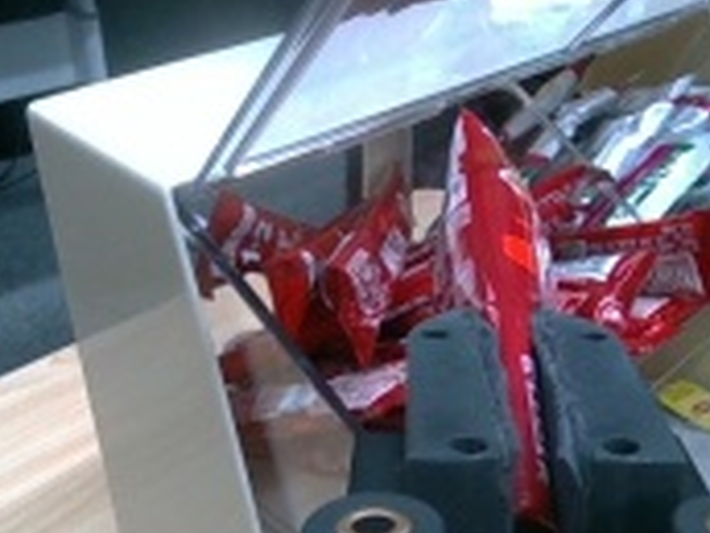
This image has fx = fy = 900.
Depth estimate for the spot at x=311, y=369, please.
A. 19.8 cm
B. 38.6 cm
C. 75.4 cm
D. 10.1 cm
A. 19.8 cm

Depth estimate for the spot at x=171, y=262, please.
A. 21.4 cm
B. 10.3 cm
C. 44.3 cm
A. 21.4 cm

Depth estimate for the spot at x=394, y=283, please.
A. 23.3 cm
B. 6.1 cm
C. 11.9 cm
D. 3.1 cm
A. 23.3 cm

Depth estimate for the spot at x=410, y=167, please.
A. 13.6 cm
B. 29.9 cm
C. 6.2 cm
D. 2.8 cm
B. 29.9 cm

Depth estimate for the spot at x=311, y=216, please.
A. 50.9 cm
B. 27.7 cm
B. 27.7 cm

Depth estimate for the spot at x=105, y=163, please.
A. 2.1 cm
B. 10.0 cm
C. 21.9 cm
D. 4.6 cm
C. 21.9 cm

